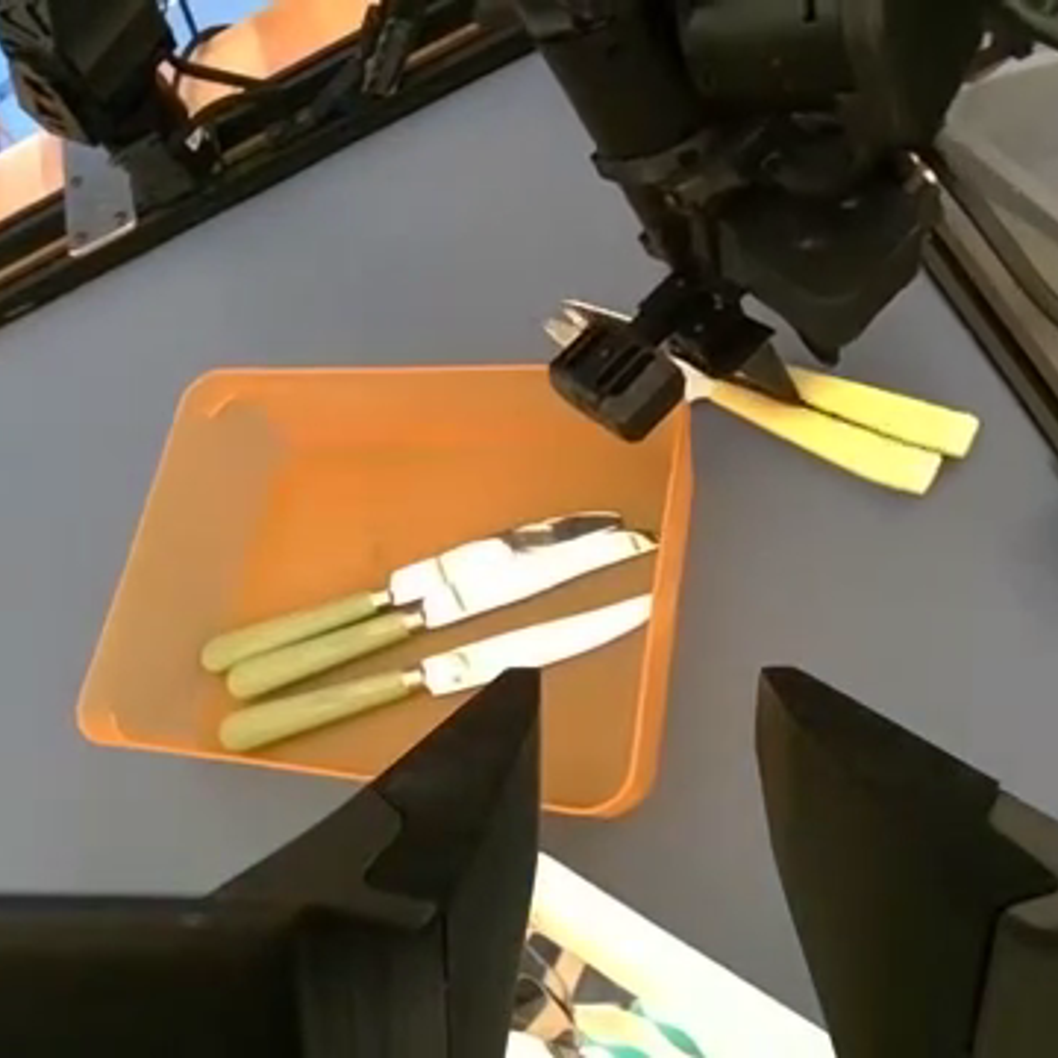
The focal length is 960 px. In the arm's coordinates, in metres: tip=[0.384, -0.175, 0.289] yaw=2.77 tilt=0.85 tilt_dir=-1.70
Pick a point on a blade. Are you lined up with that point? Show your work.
Blade: pixel (553, 642)
Spot straight below the gripper: (798, 920)
Gap right in the picture ≈ -0.095 m
Gap up in the picture ≈ 0.120 m
Picture right, in the arm's axes = (cos(yaw), sin(yaw)) = (cos(2.77), sin(2.77)) = (-0.932, 0.363)
Picture up, in the arm's axes = (-sin(yaw), cos(yaw)) = (-0.363, -0.932)
Move = gap right * picture right + gap up * picture up = -0.095 * (-0.932, 0.363) + 0.120 * (-0.363, -0.932) = (0.045, -0.146) m
Goal = tip + move = (0.384, -0.175) + (0.045, -0.146) = (0.429, -0.321) m
Distance to move = sqrt(0.045^2 + (-0.146)^2) = 0.153 m
Lined up (within 0.02 m)? 0.153 >= 0.02, so no
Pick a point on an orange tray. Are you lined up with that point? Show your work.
Orange tray: pixel (345, 468)
Spot straight below the gripper: (798, 920)
Gap right in the picture ≈ -0.210 m
Gap up in the picture ≈ 0.230 m
Picture right, in the arm's axes = (cos(yaw), sin(yaw)) = (cos(2.77), sin(2.77)) = (-0.932, 0.363)
Picture up, in the arm's axes = (-sin(yaw), cos(yaw)) = (-0.363, -0.932)
Move = gap right * picture right + gap up * picture up = -0.210 * (-0.932, 0.363) + 0.230 * (-0.363, -0.932) = (0.112, -0.291) m
Goal = tip + move = (0.384, -0.175) + (0.112, -0.291) = (0.496, -0.466) m
Distance to move = sqrt(0.112^2 + (-0.291)^2) = 0.312 m
Lined up (within 0.02 m)? 0.312 >= 0.02, so no
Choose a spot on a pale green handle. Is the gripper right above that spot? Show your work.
Pale green handle: pixel (271, 721)
Spot straight below the gripper: (798, 920)
Gap right in the picture ≈ -0.233 m
Gap up in the picture ≈ 0.093 m
Picture right, in the arm's axes = (cos(yaw), sin(yaw)) = (cos(2.77), sin(2.77)) = (-0.932, 0.363)
Picture up, in the arm's axes = (-sin(yaw), cos(yaw)) = (-0.363, -0.932)
Move = gap right * picture right + gap up * picture up = -0.233 * (-0.932, 0.363) + 0.093 * (-0.363, -0.932) = (0.183, -0.171) m
Goal = tip + move = (0.384, -0.175) + (0.183, -0.171) = (0.567, -0.346) m
Distance to move = sqrt(0.183^2 + (-0.171)^2) = 0.250 m
Lined up (within 0.02 m)? 0.250 >= 0.02, so no
